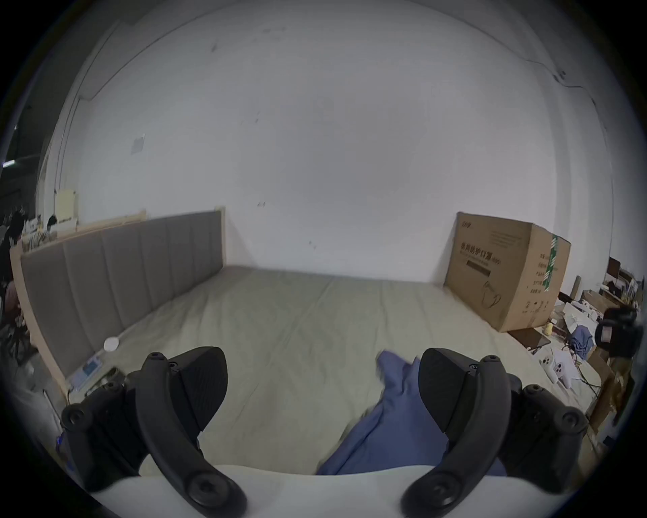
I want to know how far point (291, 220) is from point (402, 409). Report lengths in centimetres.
roughly 104.0 cm

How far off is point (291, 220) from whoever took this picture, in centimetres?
roughly 111.0 cm

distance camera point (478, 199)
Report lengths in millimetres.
roughly 964 mm

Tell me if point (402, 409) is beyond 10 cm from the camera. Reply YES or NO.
YES

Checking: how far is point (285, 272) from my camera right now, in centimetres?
roughly 112.4 cm

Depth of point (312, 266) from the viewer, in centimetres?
roughly 117.5 cm

